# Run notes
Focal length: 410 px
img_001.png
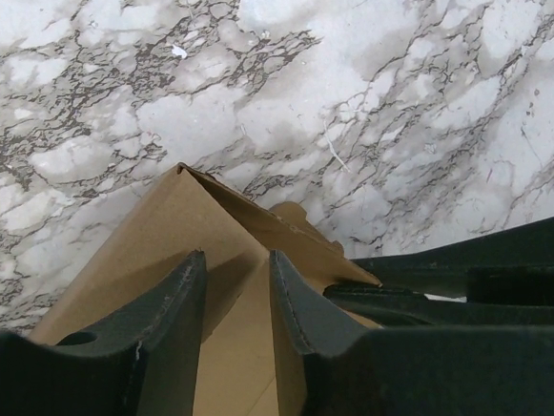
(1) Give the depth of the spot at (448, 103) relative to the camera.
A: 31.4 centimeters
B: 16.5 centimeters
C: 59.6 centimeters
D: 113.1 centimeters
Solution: A
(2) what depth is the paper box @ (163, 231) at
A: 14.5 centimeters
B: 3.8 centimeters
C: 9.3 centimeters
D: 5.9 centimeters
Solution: A
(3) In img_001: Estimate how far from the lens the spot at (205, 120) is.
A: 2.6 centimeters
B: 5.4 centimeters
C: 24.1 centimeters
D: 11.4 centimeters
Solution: C
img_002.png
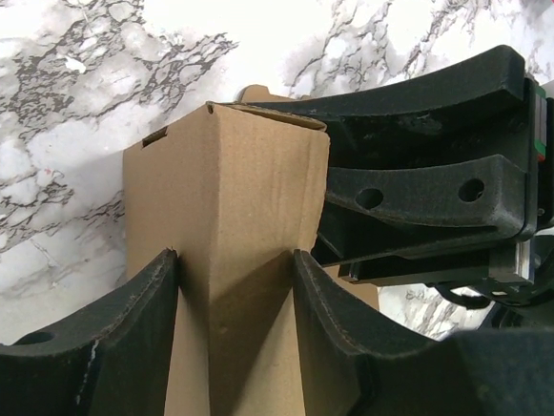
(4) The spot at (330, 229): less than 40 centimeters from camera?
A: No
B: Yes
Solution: B
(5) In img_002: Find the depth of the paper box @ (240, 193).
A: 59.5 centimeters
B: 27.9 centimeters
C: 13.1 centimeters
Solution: C
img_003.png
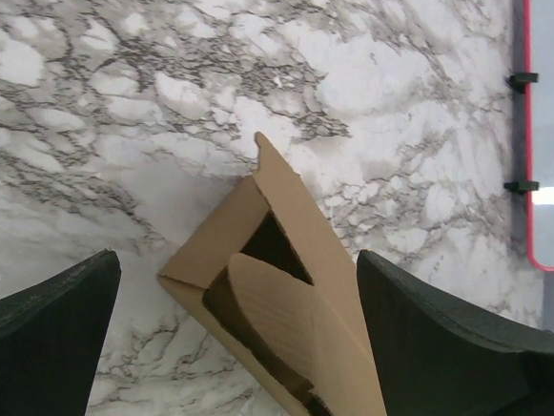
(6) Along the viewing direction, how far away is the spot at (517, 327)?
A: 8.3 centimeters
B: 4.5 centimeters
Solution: A
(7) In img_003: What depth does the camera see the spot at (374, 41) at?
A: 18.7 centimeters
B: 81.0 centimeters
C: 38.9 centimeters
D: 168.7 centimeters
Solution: C
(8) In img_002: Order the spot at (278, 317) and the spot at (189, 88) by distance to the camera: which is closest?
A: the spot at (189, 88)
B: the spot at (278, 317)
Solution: B
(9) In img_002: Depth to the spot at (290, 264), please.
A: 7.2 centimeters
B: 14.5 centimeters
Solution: B
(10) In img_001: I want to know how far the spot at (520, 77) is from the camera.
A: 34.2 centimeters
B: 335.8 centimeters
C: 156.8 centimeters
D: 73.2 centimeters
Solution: A
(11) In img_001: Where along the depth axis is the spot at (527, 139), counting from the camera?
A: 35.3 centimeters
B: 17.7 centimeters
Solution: A
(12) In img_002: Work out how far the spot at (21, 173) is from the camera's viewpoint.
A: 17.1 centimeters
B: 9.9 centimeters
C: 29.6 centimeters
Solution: A
